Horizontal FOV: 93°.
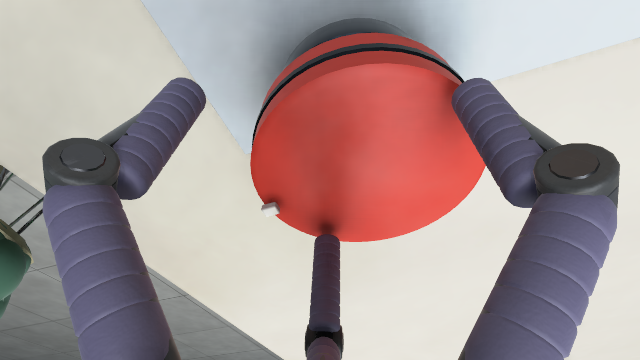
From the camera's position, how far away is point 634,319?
1.578 feet

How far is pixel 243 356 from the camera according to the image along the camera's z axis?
3061mm

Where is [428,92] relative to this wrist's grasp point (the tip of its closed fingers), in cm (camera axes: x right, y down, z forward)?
(3.7, -2.3, -1.5)

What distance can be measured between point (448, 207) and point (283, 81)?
0.105 m

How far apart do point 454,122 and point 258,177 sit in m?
0.088

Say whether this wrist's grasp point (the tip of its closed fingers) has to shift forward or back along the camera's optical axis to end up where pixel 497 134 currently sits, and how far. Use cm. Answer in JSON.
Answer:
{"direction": "back", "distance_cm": 4.9}

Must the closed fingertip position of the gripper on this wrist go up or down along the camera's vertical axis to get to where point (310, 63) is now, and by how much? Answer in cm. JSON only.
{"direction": "up", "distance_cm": 3.6}

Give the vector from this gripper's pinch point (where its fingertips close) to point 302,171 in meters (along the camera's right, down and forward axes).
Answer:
(-0.011, 0.006, 0.012)

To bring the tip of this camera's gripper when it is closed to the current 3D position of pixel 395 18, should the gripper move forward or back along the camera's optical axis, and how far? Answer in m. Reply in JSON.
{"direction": "forward", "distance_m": 0.038}

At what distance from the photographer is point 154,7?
0.532ft

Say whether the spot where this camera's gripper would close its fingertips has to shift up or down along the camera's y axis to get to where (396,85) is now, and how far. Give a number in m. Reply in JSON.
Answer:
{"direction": "up", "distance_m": 0.025}

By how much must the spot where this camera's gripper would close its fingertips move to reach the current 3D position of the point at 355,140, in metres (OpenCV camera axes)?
(0.012, -0.007, 0.000)

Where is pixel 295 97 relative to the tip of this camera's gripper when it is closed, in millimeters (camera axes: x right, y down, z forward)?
(-12, -21, -14)

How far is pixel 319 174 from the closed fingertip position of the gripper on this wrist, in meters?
0.015

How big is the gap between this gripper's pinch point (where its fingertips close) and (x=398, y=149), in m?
0.031

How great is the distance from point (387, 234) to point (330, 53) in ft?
0.344

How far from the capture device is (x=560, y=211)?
60mm

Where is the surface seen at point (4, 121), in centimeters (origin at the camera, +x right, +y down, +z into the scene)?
(-21.9, -4.1, 21.3)

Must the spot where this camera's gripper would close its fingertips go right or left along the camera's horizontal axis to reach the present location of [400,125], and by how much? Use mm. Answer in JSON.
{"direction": "right", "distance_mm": 30}

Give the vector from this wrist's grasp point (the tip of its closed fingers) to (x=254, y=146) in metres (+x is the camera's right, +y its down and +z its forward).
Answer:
(-0.031, -0.005, 0.003)
